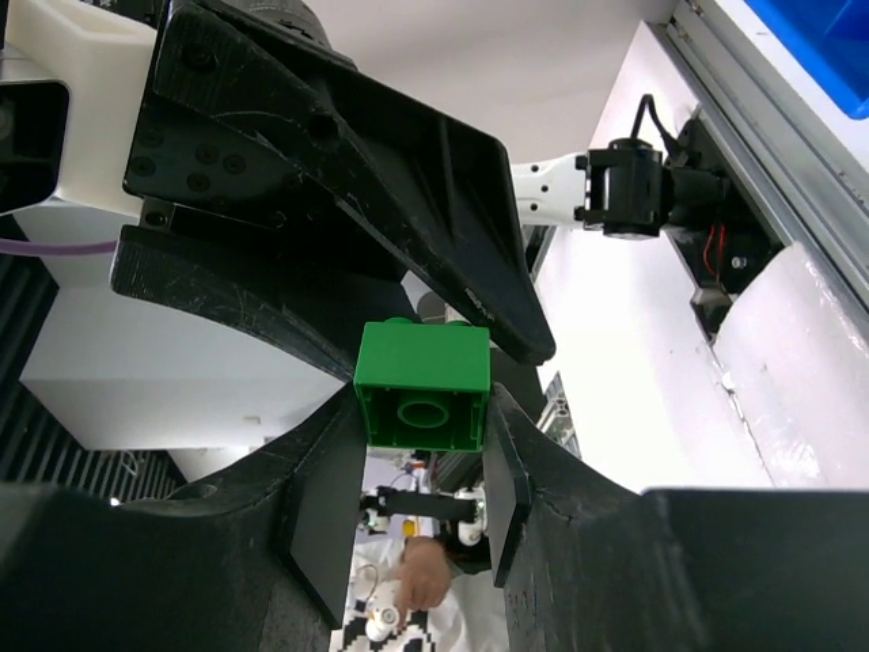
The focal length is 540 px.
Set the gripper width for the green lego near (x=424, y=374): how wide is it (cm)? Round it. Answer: Around 3 centimetres
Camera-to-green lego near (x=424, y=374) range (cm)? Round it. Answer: Around 12 centimetres
